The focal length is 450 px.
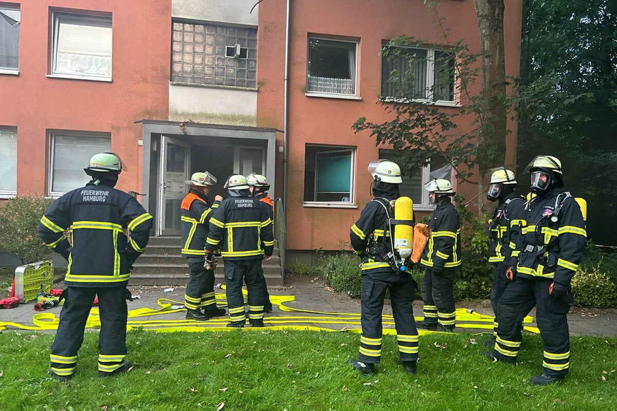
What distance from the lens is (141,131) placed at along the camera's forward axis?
1119cm

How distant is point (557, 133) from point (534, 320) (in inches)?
551

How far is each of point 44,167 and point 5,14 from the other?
12.7 ft

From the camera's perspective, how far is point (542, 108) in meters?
7.80

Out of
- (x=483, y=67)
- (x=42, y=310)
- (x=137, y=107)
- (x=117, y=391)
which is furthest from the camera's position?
(x=137, y=107)

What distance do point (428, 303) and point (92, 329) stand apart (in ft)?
14.9

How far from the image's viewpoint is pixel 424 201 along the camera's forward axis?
1274 centimetres

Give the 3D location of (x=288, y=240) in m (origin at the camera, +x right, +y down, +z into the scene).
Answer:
(-0.51, 0.91, 11.71)

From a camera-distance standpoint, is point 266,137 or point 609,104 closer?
point 266,137

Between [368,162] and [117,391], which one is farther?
[368,162]

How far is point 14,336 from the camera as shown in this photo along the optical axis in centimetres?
516

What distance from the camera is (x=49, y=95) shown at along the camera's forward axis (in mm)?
10836

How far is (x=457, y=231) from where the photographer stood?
6.25 metres

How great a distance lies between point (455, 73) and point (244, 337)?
24.8 feet

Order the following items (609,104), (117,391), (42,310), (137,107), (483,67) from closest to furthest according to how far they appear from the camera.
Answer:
(117,391) < (42,310) < (483,67) < (137,107) < (609,104)

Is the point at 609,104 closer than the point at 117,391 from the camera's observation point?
No

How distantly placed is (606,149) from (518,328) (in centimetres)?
1685

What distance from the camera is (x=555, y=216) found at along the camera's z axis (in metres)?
4.37

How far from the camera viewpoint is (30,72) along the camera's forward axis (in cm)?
1077

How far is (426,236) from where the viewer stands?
15.1 ft

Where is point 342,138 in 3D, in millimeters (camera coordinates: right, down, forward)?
(913, -1778, 12086)

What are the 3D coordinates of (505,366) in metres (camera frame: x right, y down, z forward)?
(2.09, 1.71, 4.80)

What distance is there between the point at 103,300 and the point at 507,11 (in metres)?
13.0
